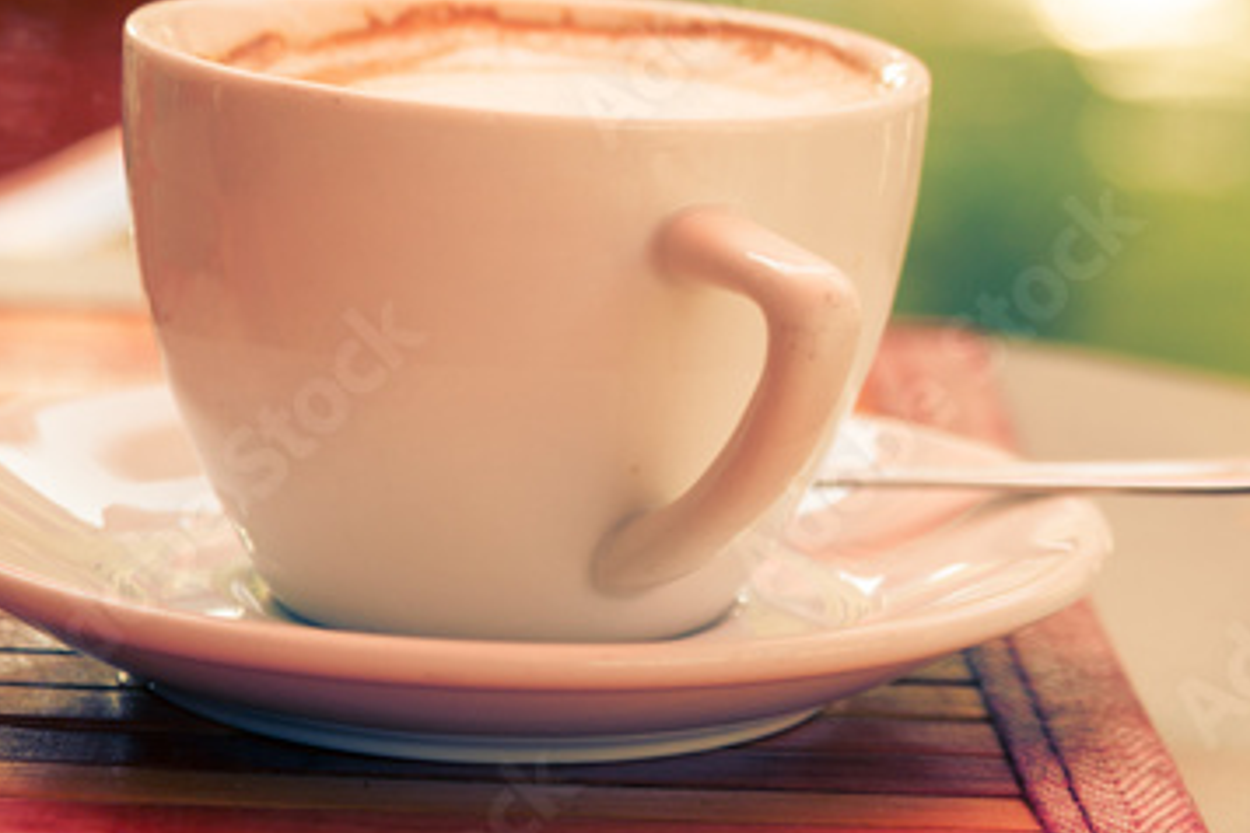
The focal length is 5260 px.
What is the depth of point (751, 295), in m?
0.610
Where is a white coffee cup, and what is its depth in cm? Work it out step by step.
Pixel: (509, 288)
Endpoints: (138, 260), (887, 309)
Apparent size = sqrt((887 - 138)**2 + (309 - 260)**2) = 751 px
True size ~ 8.8 cm
Depth = focal length * true size / apparent size = 5260 * 8.8 / 751 = 61.6 cm
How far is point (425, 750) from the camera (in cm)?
61.8
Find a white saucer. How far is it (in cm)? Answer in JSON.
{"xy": [456, 701], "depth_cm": 60.6}
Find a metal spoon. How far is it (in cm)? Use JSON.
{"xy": [1094, 474], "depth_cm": 66.7}
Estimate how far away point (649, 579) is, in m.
0.622
